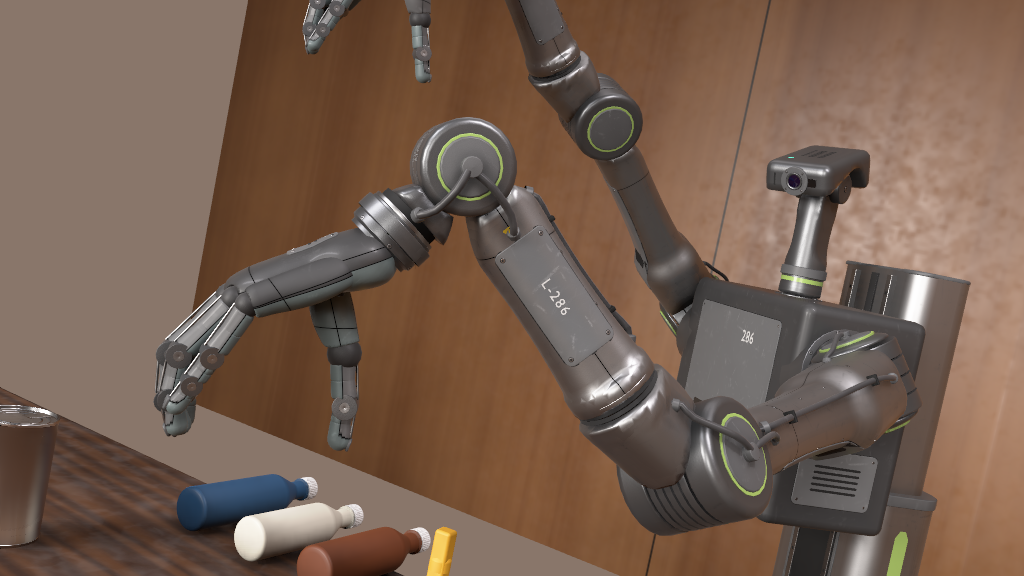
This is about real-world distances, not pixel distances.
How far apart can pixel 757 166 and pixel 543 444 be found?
4.408 feet

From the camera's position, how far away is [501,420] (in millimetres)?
3904

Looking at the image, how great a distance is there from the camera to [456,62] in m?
4.11

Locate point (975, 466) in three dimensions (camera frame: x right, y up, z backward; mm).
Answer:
(1438, -554, -2985)

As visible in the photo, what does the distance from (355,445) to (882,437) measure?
10.817ft

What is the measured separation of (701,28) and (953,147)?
0.99 meters

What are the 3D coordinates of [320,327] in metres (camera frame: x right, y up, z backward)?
(-0.146, -0.030, -0.736)

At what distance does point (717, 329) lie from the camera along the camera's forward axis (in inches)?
57.41

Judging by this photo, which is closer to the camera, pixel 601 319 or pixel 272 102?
pixel 601 319

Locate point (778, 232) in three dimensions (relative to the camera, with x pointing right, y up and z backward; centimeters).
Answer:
(92.7, 19.3, -334.6)

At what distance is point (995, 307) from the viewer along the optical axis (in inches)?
117.24

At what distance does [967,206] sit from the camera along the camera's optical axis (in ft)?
9.95

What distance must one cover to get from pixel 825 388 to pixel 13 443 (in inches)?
32.67

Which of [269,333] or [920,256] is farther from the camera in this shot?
[269,333]

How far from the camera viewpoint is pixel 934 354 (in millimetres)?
1360

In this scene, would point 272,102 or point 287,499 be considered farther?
point 272,102

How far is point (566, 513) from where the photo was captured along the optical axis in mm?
3727

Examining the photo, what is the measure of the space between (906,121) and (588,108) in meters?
2.17

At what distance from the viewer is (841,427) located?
0.98 metres

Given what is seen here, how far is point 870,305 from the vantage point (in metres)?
1.44

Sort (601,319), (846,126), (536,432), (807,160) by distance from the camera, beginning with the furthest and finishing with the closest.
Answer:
1. (536,432)
2. (846,126)
3. (807,160)
4. (601,319)

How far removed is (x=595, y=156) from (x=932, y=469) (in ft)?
7.20

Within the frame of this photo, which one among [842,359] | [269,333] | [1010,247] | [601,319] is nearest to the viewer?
[601,319]
